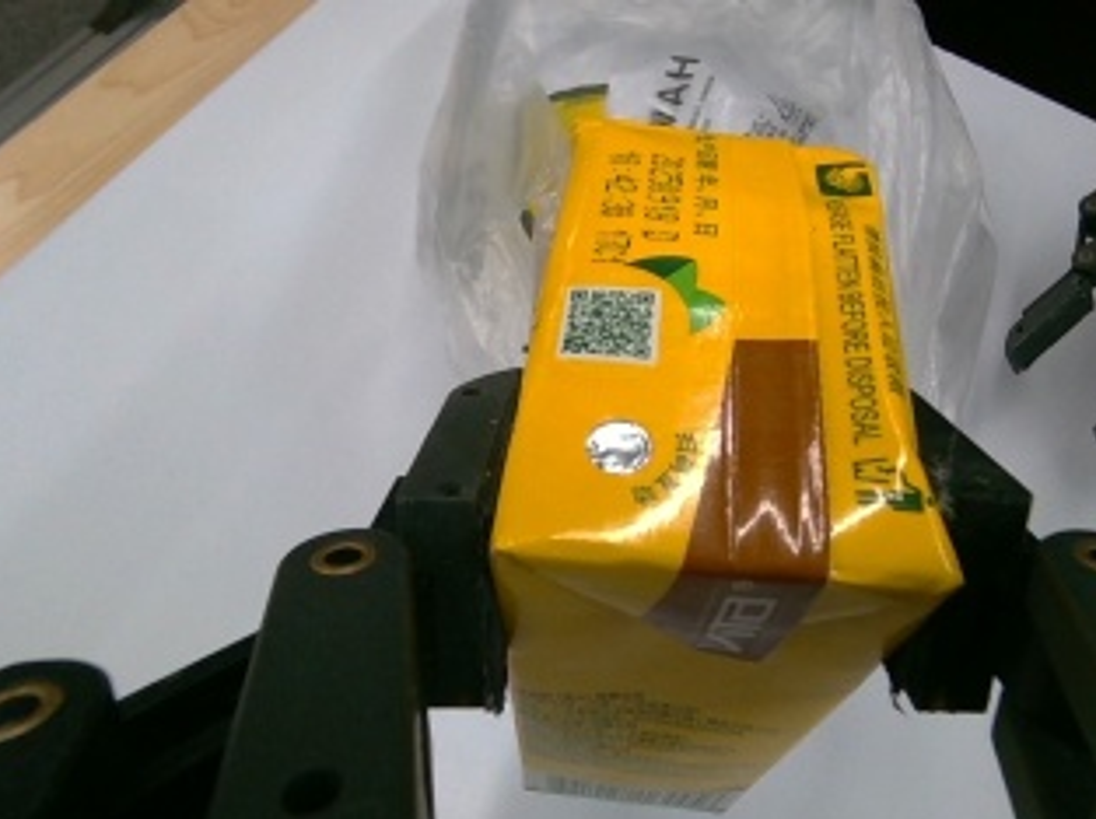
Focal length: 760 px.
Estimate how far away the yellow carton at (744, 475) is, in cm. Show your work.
True size ≈ 4.1 cm
Edges: (511, 448), (932, 497)
Size in the image = sqrt((932 - 511)^2 + (497 - 448)^2) = 424 px
Distance from the camera = focal length * true size / size in the image = 760 * 4.1 / 424 = 7.3 cm
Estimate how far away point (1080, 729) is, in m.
0.067
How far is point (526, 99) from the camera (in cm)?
33.0
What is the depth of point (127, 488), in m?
0.256
